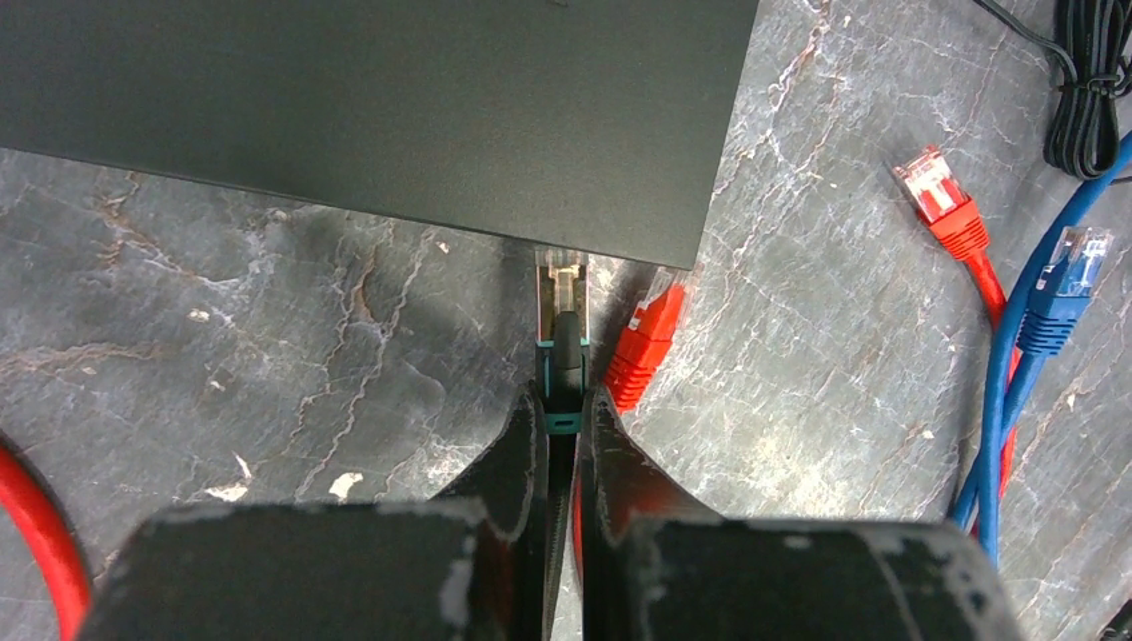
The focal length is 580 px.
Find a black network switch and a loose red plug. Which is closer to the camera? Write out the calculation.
Black network switch: at (373, 107), depth ≈ 10.4 cm
Loose red plug: at (646, 350), depth ≈ 14.7 cm
Comparison: 10.4 < 14.7
Closer to the camera: black network switch
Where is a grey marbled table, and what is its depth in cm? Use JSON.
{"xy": [267, 335], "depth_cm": 12.7}
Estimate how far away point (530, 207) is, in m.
0.115
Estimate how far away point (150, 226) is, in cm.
11.5
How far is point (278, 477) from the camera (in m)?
0.136
